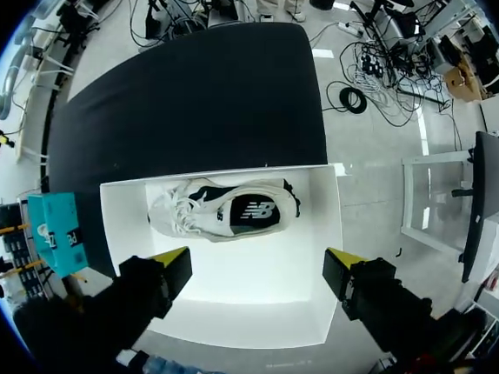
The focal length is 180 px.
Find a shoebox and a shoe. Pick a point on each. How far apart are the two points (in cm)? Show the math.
Shoebox: pixel (257, 292), depth ≈ 35.9 cm
Shoe: pixel (202, 208), depth ≈ 27.1 cm
Gap in the image plane ≈ 22.3 cm
Depth gap = 35.9 - 27.1 = 8.8 cm
Straight-line distance = √(gap in the image plane² + depth gap²) = √(22.3² + 8.8²) = 24.0 cm
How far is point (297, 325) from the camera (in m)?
0.269
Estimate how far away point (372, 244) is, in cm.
107.4
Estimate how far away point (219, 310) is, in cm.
34.2
